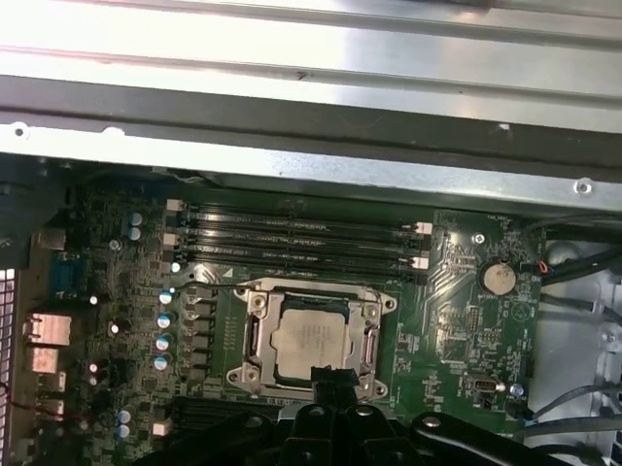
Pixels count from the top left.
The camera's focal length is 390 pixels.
Range to the surface at (388, 63) (centimetres)? Format: JSON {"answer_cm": 26.6}
What is the distance between the camera and the surface at (507, 187) (centimetres)? Format: JSON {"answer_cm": 9.5}
What depth does the camera see the surface at (218, 441) at (centimetres)? Format: JSON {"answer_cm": 10.1}
how about the surface at (487, 247), is it farther than 10cm from the camera
Format: JSON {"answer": true}
Range to the surface at (505, 175) (centimetres)? Format: JSON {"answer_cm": 9.5}
Estimate how far from the lens the surface at (256, 15) is. Give it in centimetres. Format: JSON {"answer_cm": 26.6}
